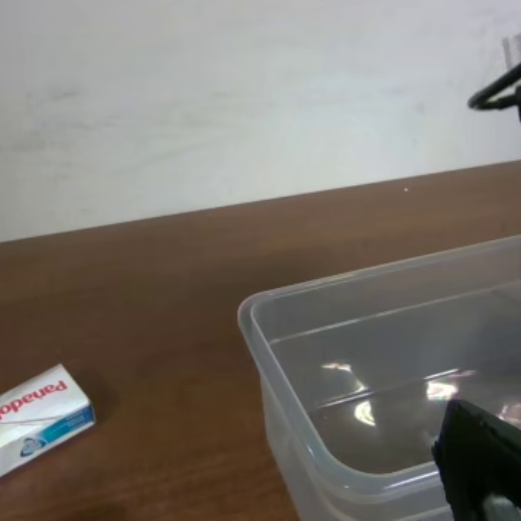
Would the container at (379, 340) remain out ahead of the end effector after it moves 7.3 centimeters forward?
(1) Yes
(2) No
1

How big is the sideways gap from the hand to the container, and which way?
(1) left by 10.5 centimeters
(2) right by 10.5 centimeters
2

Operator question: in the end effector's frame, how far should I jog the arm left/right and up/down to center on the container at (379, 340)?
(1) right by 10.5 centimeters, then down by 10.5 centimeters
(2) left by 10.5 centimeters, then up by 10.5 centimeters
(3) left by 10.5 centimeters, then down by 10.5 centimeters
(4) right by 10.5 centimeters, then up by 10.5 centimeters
1

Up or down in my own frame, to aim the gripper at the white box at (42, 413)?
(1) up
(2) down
2

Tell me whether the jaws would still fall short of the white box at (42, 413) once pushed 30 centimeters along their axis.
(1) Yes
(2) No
2

